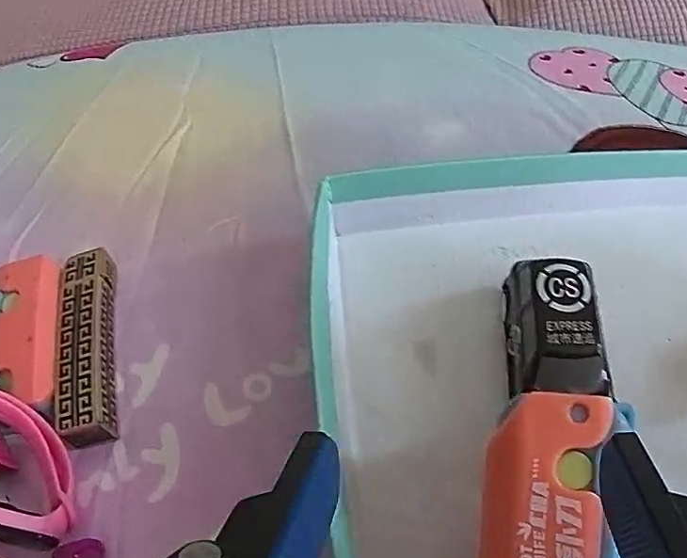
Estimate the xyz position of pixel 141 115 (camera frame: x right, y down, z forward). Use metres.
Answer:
(-0.116, -0.090, 0.303)

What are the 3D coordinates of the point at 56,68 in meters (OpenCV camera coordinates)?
(-0.210, -0.146, 0.356)

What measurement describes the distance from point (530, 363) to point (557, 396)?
0.089 feet

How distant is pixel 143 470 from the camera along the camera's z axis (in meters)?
0.18

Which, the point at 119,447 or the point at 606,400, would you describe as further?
the point at 119,447

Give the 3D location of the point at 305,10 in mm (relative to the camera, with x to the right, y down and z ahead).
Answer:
(-36, -200, 404)

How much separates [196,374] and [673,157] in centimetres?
20.8

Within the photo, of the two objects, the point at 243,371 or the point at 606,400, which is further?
the point at 243,371

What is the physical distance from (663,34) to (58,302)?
458 mm

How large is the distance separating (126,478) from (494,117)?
23.4 centimetres

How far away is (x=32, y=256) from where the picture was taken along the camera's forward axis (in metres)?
0.22

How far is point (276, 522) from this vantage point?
0.09 meters

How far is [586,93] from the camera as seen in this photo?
0.946ft

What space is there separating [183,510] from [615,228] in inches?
7.82

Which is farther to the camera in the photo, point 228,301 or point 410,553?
point 228,301

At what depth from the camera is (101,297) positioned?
0.21m

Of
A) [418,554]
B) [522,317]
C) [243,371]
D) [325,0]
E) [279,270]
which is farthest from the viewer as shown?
[325,0]

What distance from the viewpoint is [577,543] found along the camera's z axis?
126 millimetres

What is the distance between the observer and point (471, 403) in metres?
0.18

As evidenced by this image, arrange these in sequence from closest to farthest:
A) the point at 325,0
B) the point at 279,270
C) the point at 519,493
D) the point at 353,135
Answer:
the point at 519,493
the point at 279,270
the point at 353,135
the point at 325,0

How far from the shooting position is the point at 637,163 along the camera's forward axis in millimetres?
211

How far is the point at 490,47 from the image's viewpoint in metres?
0.33
